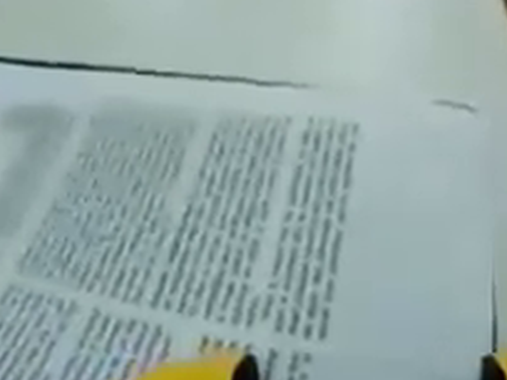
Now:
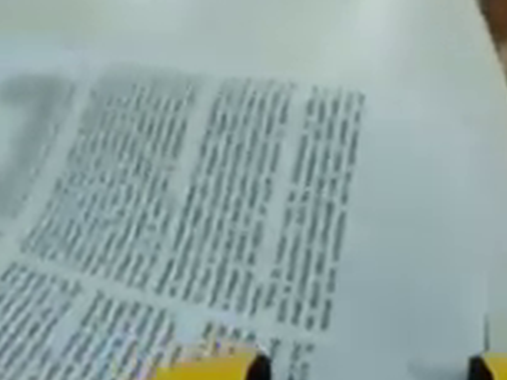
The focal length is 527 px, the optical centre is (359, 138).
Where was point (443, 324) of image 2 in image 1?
[449, 325]
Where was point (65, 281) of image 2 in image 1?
[61, 301]
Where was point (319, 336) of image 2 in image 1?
[317, 346]
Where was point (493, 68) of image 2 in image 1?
[506, 33]
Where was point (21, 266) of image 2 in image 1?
[18, 288]
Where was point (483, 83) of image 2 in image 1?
[493, 43]
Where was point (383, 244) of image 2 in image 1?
[386, 238]
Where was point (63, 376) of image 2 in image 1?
out of view
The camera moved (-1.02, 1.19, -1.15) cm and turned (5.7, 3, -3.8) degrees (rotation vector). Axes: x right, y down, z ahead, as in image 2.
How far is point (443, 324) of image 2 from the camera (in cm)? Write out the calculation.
Same point in image 1: (449, 325)
Lens distortion: too large to triangulate
Depth by eye ≈ 14.1 cm
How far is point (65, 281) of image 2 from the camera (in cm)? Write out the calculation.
Same point in image 1: (61, 301)
Lens distortion: too large to triangulate
Depth by eye ≈ 12.9 cm
